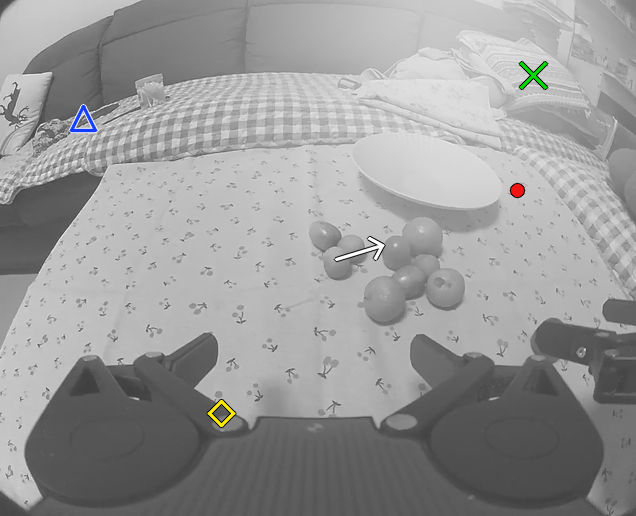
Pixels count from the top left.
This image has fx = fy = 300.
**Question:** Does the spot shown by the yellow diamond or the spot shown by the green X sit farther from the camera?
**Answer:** the spot shown by the green X

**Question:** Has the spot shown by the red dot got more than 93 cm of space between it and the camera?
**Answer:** no

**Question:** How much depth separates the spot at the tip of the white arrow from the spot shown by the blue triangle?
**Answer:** about 38.9 cm

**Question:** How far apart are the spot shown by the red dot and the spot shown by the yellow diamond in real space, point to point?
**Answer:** about 49.7 cm

